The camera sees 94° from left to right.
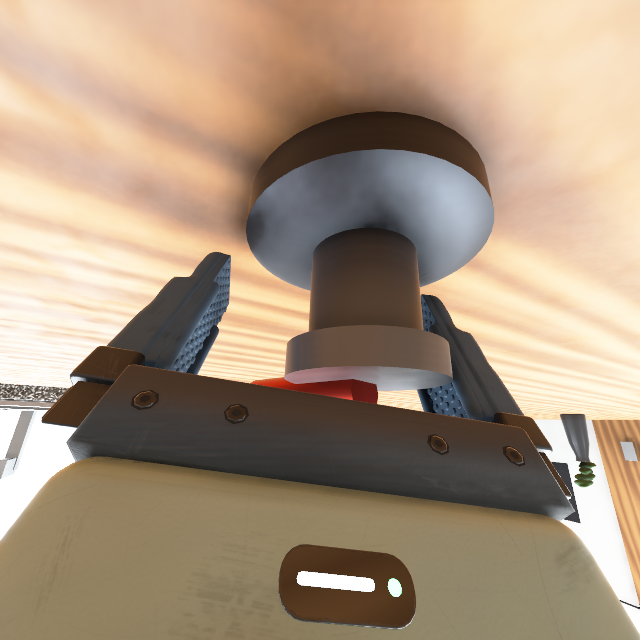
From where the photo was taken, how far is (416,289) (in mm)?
108

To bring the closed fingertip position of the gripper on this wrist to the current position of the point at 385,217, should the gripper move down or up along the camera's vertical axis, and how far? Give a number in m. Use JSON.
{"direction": "up", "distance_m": 0.024}

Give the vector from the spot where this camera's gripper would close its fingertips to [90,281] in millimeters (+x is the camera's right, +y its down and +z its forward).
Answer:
(-160, -15, 51)

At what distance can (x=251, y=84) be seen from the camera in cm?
8.2

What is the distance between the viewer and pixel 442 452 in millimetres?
62

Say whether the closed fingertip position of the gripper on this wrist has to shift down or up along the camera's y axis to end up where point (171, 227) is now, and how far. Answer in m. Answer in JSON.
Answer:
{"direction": "up", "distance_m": 0.034}

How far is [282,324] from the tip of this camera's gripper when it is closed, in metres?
0.130

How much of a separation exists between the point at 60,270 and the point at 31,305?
0.338 ft

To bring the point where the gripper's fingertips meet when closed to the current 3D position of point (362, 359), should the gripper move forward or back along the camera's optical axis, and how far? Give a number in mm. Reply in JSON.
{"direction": "back", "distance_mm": 70}

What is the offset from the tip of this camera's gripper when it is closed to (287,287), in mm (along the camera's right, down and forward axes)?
(-24, -11, 49)

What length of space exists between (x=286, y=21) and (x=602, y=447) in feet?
11.190

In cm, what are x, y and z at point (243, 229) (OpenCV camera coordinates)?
(-3.7, -4.4, 14.3)

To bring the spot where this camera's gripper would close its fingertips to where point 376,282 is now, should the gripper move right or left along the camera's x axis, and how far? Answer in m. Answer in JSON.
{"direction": "right", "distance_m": 0.017}

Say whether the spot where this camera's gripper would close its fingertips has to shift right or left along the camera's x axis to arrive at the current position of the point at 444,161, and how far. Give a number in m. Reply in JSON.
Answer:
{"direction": "right", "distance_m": 0.034}

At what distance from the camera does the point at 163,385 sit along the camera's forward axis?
6.2 centimetres

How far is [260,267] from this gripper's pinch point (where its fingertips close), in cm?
4.9

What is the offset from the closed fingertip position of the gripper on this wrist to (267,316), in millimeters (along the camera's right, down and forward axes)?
(-48, 8, 105)

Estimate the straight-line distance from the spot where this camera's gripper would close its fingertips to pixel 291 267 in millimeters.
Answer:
26

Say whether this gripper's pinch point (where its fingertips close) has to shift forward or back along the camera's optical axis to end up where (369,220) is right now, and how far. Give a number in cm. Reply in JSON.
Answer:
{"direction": "back", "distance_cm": 5.0}

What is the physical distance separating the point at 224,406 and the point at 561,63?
0.116 metres
